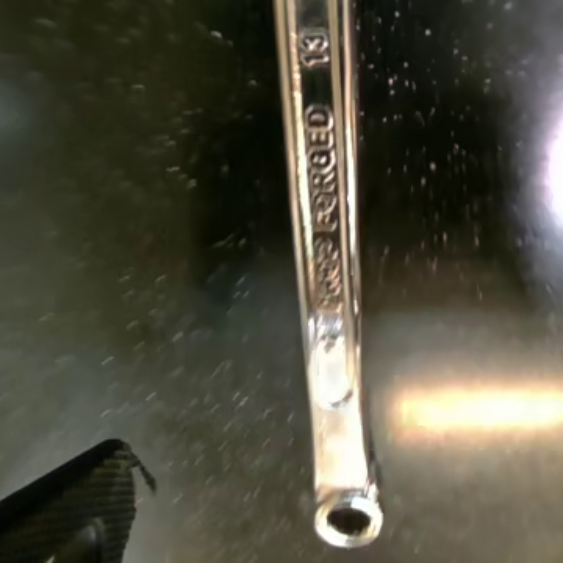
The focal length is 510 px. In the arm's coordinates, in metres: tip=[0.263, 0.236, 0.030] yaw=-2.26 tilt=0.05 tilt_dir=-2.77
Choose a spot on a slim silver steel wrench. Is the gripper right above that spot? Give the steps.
Slim silver steel wrench: at (327, 282)
Spot straight below the gripper: (361, 390)
Gap right in the picture: about -0.006 m
Gap up in the picture: about 0.028 m
Picture right, in the arm's axes = (cos(yaw), sin(yaw)) = (cos(-2.26), sin(-2.26)) = (-0.636, -0.772)
Picture up, in the arm's axes = (-sin(yaw), cos(yaw)) = (0.772, -0.636)
Move = gap right * picture right + gap up * picture up = -0.006 * (-0.636, -0.772) + 0.028 * (0.772, -0.636) = (0.025, -0.013) m
Target = tip + move = (0.263, 0.236) + (0.025, -0.013) = (0.288, 0.223) m
Distance to move = sqrt(0.025^2 + (-0.013)^2) = 0.028 m
Lined up (within 0.02 m)? 0.028 >= 0.02, so no
